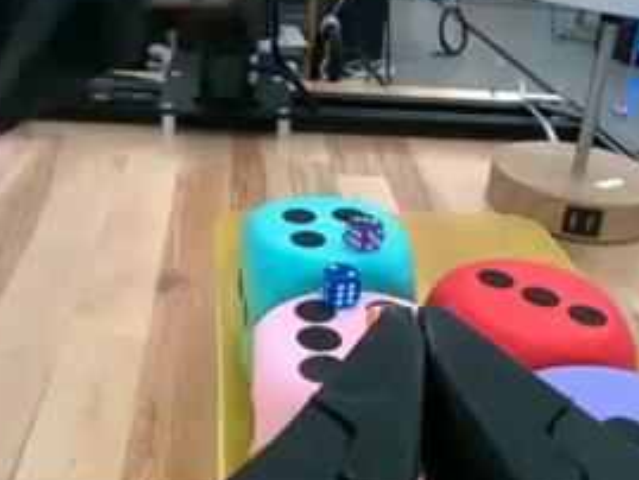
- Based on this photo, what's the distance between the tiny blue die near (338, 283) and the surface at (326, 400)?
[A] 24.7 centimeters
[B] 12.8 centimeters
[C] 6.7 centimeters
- [A] 24.7 centimeters
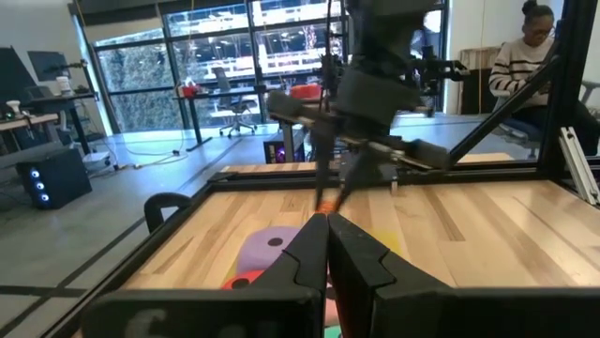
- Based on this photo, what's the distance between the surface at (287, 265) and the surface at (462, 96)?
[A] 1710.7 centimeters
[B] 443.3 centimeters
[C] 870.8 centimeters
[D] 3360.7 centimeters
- [B] 443.3 centimeters
